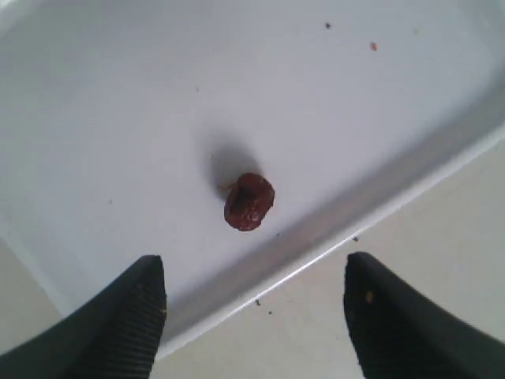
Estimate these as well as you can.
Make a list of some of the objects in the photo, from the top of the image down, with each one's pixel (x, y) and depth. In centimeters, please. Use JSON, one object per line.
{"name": "white tray", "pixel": [121, 121], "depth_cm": 19.1}
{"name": "dark red dried fruit", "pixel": [249, 198], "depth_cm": 17.8}

